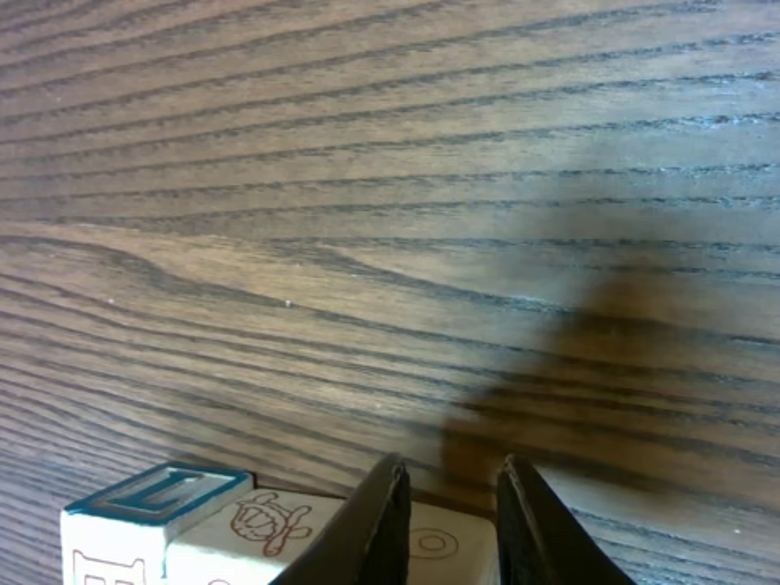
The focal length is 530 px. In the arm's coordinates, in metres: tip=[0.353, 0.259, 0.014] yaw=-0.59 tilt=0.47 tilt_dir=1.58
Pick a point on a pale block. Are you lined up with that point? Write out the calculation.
Pale block: pixel (121, 525)
Going straight down, the gripper lands at: (477, 444)
Gap right in the image ≈ -0.070 m
Gap up in the image ≈ -0.016 m
Image right, in the arm's axes = (cos(yaw), sin(yaw)) = (cos(-0.59), sin(-0.59)) = (0.831, -0.556)
Image up, in the arm's axes = (-sin(yaw), cos(yaw)) = (0.556, 0.831)
Move = gap right * image right + gap up * image up = -0.070 * (0.831, -0.556) + (-0.016) * (0.556, 0.831) = (-0.067, 0.026) m
New position = tip + move = (0.353, 0.259) + (-0.067, 0.026) = (0.286, 0.285) m
Length of the move = sqrt((-0.067)^2 + 0.026^2) = 0.072 m
Lined up (within 0.02 m)? 0.072 >= 0.02, so no
